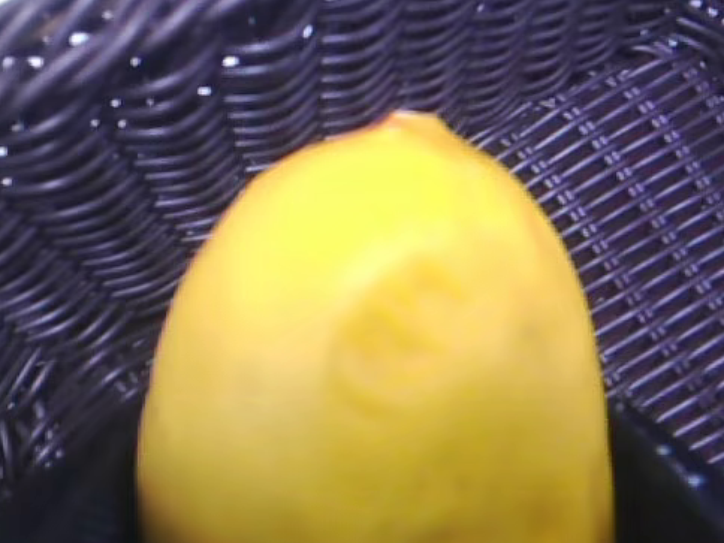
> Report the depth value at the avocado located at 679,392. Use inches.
I don't see any avocado in this image.
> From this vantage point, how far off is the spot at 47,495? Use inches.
3.5 inches
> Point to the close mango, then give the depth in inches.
380,410, 3.4 inches
